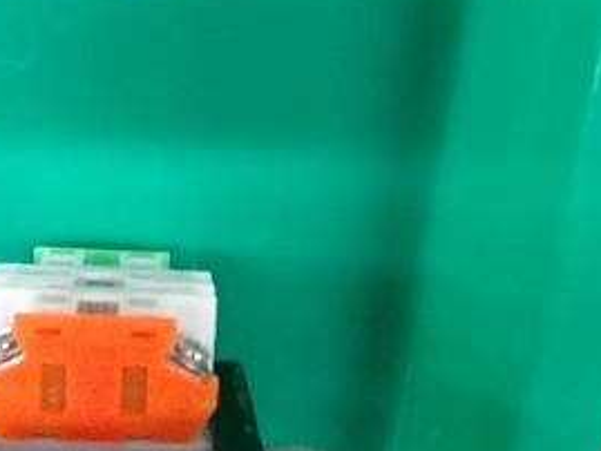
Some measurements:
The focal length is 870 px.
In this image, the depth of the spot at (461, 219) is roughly 15.7 cm.
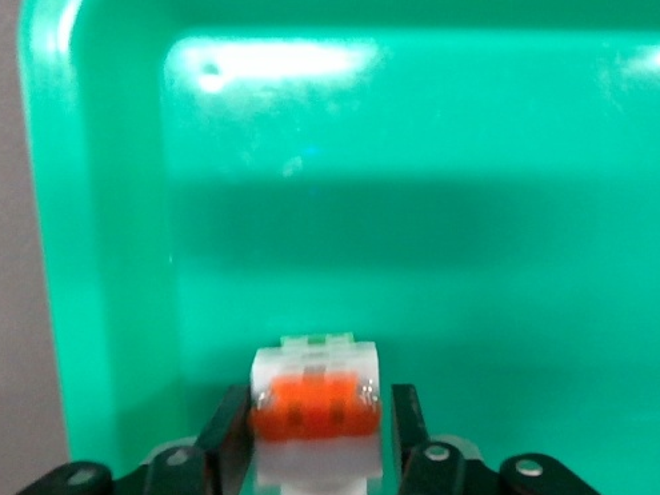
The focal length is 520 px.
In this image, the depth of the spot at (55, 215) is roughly 13.1 cm.
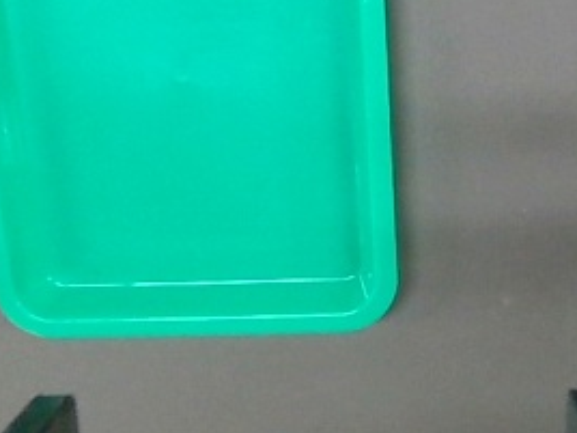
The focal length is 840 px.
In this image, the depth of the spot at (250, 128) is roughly 53.7 cm.
